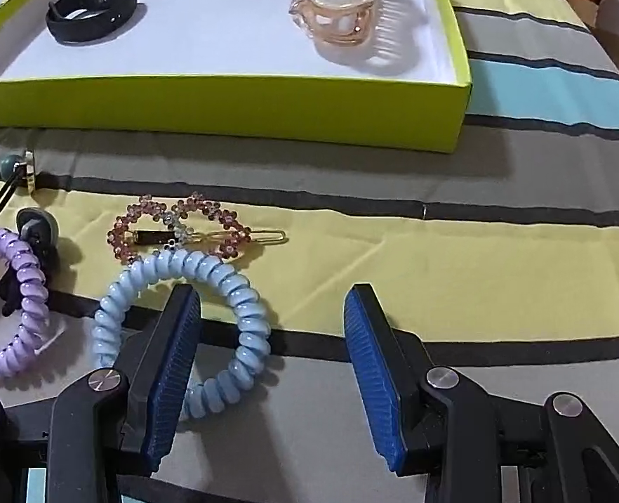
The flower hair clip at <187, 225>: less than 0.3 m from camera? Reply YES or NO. YES
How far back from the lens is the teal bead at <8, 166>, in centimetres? 14.9 cm
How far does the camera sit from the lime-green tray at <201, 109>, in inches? 6.1 in
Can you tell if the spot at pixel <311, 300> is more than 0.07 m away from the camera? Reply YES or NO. YES
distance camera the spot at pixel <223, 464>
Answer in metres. 0.107 m
